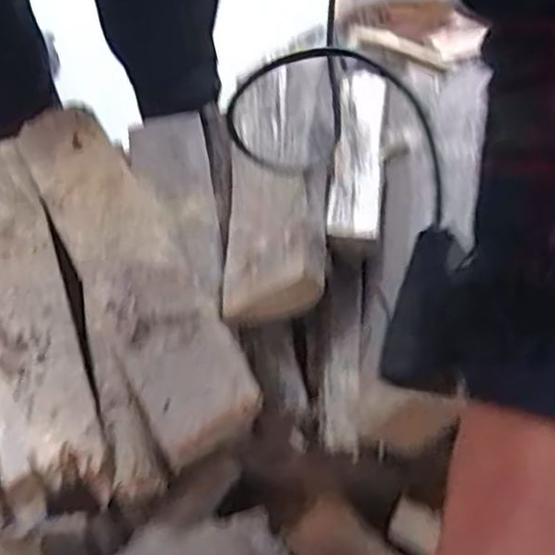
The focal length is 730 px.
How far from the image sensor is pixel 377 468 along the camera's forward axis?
51.7 cm

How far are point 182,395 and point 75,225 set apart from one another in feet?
0.496

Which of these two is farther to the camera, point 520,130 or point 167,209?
point 167,209

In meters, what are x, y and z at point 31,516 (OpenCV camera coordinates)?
(-0.148, 0.143, 0.444)

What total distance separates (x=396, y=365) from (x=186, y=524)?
238mm

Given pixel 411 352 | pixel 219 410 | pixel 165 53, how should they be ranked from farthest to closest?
pixel 165 53 > pixel 219 410 > pixel 411 352

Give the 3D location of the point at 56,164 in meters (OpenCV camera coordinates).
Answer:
(-0.160, -0.082, 0.521)

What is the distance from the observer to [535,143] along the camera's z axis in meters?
0.253

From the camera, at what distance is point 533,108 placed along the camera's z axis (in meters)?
0.253

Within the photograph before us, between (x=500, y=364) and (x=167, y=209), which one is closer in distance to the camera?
(x=500, y=364)

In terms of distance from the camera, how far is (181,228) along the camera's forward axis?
1.747 feet

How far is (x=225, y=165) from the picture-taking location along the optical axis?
585mm

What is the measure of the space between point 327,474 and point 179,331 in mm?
157

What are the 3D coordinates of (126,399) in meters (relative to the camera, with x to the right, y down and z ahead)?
(-0.096, 0.077, 0.465)

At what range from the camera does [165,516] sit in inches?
18.96

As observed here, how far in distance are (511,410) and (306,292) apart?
8.19 inches

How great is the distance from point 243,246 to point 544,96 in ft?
0.911

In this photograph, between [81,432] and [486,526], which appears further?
[81,432]

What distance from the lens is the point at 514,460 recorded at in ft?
0.810

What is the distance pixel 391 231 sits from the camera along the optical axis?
0.511 meters

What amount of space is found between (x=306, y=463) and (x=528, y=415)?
0.285m

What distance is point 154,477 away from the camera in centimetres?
44.6

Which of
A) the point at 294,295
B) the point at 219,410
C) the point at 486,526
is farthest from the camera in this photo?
the point at 294,295
